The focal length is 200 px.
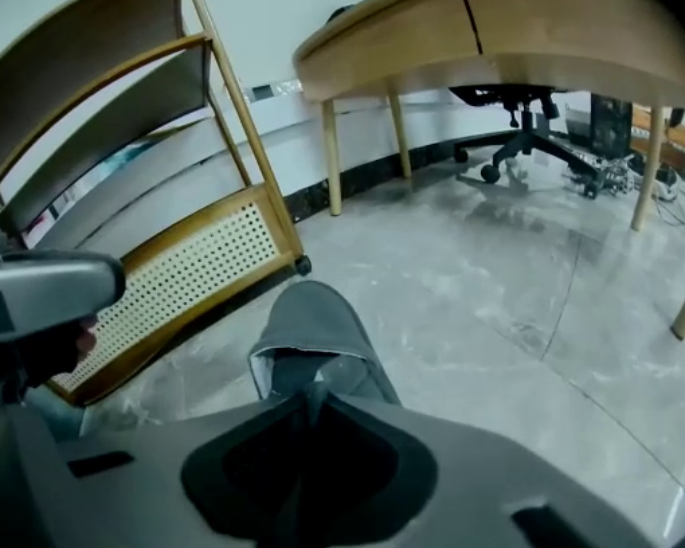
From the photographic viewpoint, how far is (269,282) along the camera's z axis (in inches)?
16.84

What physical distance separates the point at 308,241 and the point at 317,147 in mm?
343

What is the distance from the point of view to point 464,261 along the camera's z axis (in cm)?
34.8

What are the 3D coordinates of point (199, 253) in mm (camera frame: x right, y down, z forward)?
(-229, -39, 278)

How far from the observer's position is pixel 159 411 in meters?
0.204

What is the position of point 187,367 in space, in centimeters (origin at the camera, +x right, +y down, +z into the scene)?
(-27.6, 16.5, 27.4)

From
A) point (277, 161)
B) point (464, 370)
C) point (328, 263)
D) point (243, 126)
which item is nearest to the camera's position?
point (464, 370)

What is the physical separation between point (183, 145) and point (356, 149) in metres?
0.567

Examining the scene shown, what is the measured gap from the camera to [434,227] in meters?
0.461

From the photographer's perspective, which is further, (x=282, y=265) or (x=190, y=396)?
(x=282, y=265)

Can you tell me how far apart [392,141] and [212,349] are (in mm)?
947

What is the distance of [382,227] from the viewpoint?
1.677ft

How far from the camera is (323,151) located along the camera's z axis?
2.082 feet

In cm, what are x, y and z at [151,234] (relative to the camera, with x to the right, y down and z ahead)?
(-52.5, -12.6, 41.5)

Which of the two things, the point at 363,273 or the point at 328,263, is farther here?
the point at 328,263

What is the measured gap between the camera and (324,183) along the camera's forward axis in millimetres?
680

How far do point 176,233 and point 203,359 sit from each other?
0.725ft

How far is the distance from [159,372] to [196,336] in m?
0.110

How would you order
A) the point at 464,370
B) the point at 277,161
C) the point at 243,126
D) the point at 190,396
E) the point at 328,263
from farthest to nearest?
the point at 277,161 → the point at 328,263 → the point at 243,126 → the point at 190,396 → the point at 464,370

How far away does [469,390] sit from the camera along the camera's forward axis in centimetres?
18.2

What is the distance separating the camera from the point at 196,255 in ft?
0.909

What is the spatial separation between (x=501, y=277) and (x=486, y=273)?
0.083ft

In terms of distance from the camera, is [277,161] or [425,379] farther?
[277,161]
